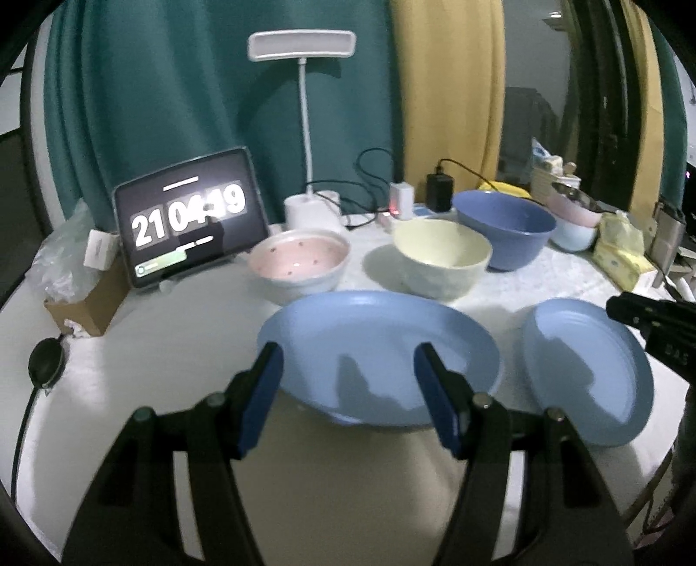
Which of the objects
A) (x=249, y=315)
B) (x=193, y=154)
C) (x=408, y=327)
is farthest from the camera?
(x=193, y=154)

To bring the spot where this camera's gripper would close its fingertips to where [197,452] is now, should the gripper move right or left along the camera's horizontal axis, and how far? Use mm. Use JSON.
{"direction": "left", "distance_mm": 38}

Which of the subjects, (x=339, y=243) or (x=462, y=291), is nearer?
(x=462, y=291)

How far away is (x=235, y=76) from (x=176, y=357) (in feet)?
1.449

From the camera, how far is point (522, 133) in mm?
792

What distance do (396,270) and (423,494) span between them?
0.922 feet

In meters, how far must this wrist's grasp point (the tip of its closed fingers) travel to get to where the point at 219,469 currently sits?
0.089

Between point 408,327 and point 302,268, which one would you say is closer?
point 408,327

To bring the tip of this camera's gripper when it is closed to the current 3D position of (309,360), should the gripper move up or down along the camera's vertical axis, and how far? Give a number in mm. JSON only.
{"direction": "down", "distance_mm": 30}

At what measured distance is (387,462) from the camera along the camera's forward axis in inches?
6.23

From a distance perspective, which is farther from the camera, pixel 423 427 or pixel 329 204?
pixel 329 204

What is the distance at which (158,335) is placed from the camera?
0.271 meters

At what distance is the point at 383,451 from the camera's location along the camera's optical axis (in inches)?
6.54

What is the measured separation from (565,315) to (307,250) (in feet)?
1.135

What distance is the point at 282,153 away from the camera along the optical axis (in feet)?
1.381

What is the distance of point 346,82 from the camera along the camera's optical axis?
0.356 m

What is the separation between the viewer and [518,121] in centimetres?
75.8

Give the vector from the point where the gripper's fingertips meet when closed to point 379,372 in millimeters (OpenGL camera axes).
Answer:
(28, -40, -81)

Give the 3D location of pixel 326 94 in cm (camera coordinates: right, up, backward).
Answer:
(-3.1, 30.4, -35.7)

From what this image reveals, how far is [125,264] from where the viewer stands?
311 mm

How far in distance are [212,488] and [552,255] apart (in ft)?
1.700

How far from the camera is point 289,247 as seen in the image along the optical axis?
13.91 inches

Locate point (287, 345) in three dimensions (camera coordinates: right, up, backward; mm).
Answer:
(-49, -53, -216)

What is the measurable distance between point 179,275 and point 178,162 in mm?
201

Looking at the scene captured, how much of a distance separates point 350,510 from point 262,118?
0.518 m

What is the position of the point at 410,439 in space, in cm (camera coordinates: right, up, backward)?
(4.8, -11.7, -17.0)

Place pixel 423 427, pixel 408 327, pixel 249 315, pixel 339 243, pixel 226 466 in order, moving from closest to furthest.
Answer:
pixel 226 466 < pixel 423 427 < pixel 408 327 < pixel 249 315 < pixel 339 243
